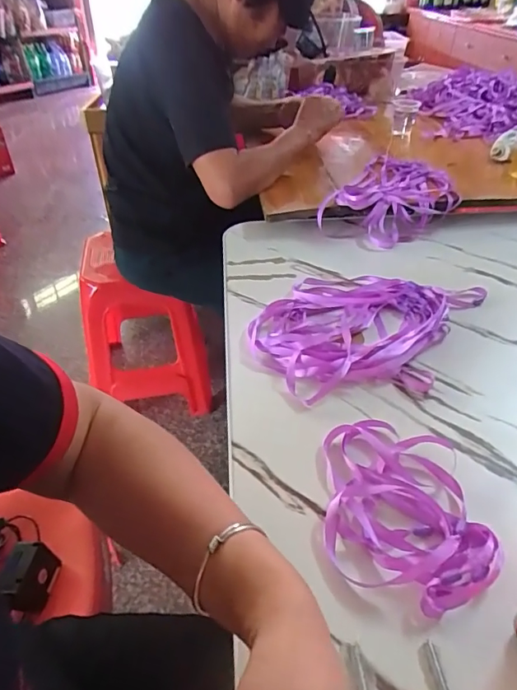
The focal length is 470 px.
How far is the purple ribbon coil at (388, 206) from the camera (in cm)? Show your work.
Endpoints: (319, 227), (426, 163)
Real size: about 22.1 cm
Apparent size = sqrt((426 - 319)^2 + (227 - 163)^2) = 125 px
Distance = focal length * real size / apparent size = 470 * 22.1 / 125 = 83.1 cm
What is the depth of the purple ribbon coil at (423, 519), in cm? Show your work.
Endpoints: (429, 435), (429, 618)
Real size: about 15.1 cm
Apparent size = 618 - 435 = 183 px
Distance = focal length * real size / apparent size = 470 * 15.1 / 183 = 38.8 cm
